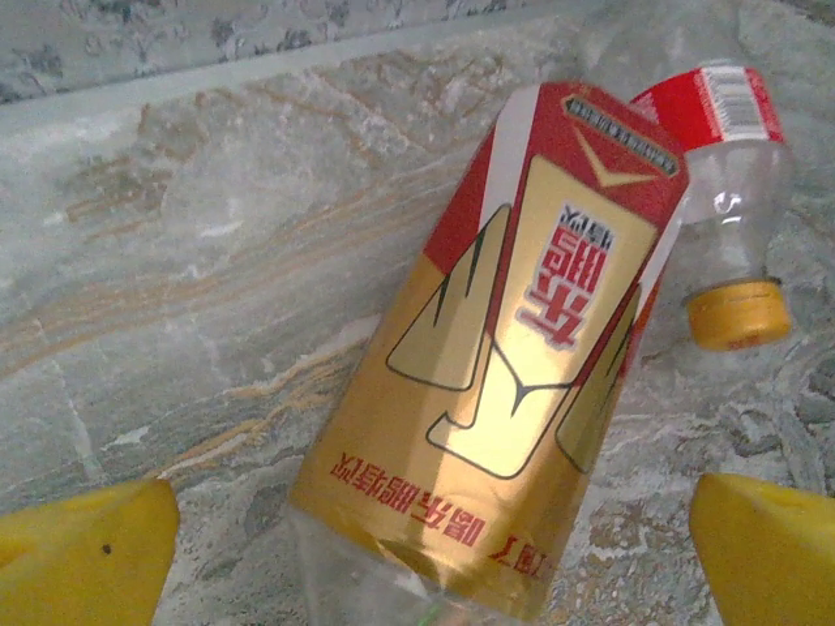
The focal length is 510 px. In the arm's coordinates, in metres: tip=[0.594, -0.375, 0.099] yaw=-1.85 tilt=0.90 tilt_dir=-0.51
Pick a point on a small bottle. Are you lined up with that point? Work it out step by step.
Small bottle: at (671, 58)
Going straight down, the gripper lands at: (425, 507)
Error right in the picture ~ 0.094 m
Error up in the picture ~ 0.157 m
Picture right, in the arm's axes = (cos(yaw), sin(yaw)) = (cos(-1.85), sin(-1.85)) = (-0.276, -0.961)
Picture up, in the arm's axes = (-sin(yaw), cos(yaw)) = (0.961, -0.276)
Move = error right * picture right + error up * picture up = 0.094 * (-0.276, -0.961) + 0.157 * (0.961, -0.276) = (0.125, -0.134) m
New position = tip + move = (0.594, -0.375) + (0.125, -0.134) = (0.719, -0.509) m
Length of the move = sqrt(0.125**2 + (-0.134)**2) = 0.183 m
Lined up (within 0.02 m)? 0.183 >= 0.02, so no
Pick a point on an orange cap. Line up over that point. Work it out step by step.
Orange cap: at (735, 316)
Going straight down, the gripper lands at: (425, 507)
Error right in the picture ~ 0.114 m
Error up in the picture ~ 0.064 m
Picture right, in the arm's axes = (cos(yaw), sin(yaw)) = (cos(-1.85), sin(-1.85)) = (-0.276, -0.961)
Picture up, in the arm's axes = (-sin(yaw), cos(yaw)) = (0.961, -0.276)
Move = error right * picture right + error up * picture up = 0.114 * (-0.276, -0.961) + 0.064 * (0.961, -0.276) = (0.030, -0.127) m
New position = tip + move = (0.594, -0.375) + (0.030, -0.127) = (0.624, -0.502) m
Length of the move = sqrt(0.030**2 + (-0.127)**2) = 0.130 m
Lined up already (within 0.02 m)? 0.130 >= 0.02, so no
